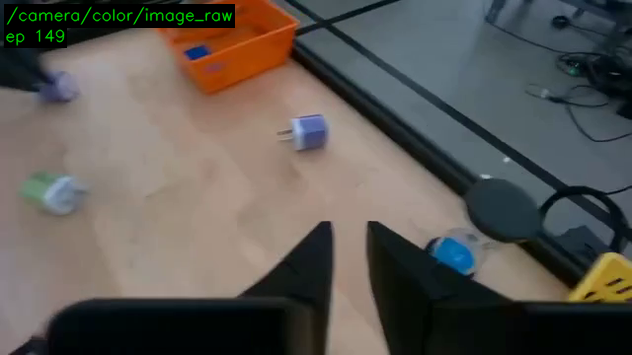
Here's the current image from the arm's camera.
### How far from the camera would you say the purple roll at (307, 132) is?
0.33 m

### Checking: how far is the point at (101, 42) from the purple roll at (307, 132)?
0.35 m

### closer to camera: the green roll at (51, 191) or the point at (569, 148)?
the green roll at (51, 191)

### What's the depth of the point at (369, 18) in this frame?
2.16 m

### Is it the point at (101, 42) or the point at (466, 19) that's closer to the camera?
the point at (101, 42)

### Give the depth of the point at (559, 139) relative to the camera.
1.57 m

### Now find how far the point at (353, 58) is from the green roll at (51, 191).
1.81 m

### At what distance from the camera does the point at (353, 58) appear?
1.87 m

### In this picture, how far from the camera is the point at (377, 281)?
0.09 m

